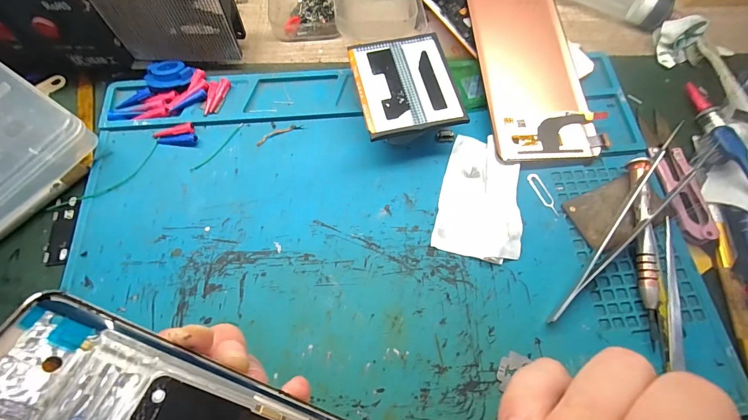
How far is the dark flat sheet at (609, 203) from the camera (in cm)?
21.7
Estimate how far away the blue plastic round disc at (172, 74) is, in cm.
24.4
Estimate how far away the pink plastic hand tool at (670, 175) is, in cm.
22.4
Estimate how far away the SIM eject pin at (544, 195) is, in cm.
22.2
